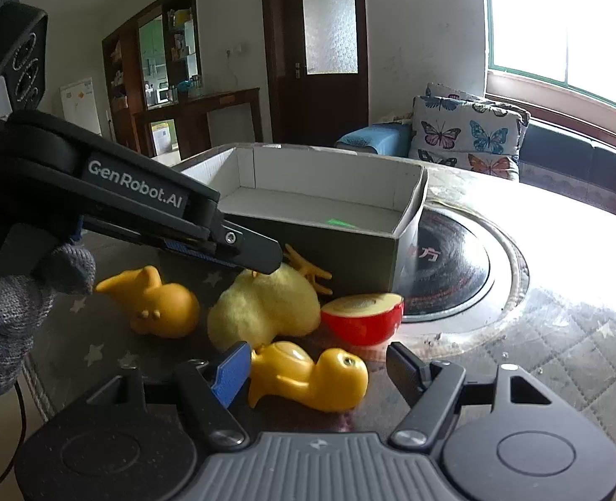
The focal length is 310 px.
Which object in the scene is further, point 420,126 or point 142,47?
point 142,47

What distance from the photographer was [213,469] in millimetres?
45

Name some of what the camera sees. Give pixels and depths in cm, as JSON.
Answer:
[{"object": "glossy yellow duck", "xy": [310, 375], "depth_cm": 16.6}, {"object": "half apple", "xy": [363, 319], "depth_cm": 19.3}, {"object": "thin orange feet", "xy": [308, 269], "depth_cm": 23.4}, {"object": "plush chick", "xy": [264, 308], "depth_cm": 20.4}, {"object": "box", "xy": [319, 241], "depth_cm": 23.6}]

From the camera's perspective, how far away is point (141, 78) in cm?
350.0

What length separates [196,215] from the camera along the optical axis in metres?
0.106

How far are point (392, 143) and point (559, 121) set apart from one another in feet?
4.533

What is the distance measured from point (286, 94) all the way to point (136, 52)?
9.122ft

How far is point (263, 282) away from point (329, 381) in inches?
3.21

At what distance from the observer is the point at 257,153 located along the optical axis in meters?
0.444

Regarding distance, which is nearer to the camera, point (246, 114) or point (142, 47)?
point (246, 114)

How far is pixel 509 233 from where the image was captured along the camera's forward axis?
0.347m

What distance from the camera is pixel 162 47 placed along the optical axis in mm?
3413

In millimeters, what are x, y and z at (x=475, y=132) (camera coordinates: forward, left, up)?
(1380, -869, 632)

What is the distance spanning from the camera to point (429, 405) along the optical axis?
0.065 metres

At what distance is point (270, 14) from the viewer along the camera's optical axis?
1970 mm

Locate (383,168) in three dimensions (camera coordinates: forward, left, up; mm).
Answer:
(378, -94, 105)

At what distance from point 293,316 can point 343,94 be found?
95.06 inches

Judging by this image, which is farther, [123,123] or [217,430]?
[123,123]
